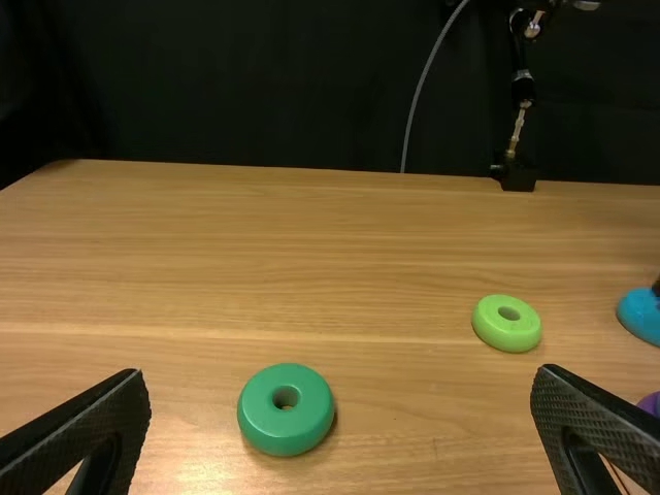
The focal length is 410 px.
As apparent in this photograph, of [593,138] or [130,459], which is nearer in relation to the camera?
[130,459]

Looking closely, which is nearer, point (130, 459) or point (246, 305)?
point (130, 459)

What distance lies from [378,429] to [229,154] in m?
0.58

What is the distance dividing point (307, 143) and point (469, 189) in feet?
0.94

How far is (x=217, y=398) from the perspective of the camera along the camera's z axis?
0.26 metres

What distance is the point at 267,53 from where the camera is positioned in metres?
0.62

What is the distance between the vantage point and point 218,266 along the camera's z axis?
38.4 cm

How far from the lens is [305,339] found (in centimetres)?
30.8

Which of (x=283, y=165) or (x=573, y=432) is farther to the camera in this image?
(x=283, y=165)

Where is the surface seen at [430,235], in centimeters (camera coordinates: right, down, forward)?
(11.0, -1.1, 45.7)

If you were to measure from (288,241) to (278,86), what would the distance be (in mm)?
341

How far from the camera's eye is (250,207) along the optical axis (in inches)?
19.34

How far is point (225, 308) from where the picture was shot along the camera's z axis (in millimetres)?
334

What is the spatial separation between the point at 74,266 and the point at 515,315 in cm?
39.1

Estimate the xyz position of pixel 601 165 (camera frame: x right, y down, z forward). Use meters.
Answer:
(0.490, -0.146, 0.730)

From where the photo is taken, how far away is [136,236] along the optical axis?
42.2cm

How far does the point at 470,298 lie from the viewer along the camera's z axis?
1.187 ft

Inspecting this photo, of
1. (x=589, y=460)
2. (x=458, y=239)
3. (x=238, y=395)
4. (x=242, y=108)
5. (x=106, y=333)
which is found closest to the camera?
(x=589, y=460)

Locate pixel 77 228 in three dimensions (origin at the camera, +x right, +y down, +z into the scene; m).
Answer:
(-0.275, -0.018, 0.429)

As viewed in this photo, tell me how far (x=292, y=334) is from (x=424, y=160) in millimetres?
495

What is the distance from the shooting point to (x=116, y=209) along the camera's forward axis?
46.8cm

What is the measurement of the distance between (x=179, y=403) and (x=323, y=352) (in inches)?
4.04

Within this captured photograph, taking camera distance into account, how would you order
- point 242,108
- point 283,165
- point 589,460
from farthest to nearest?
point 283,165
point 242,108
point 589,460
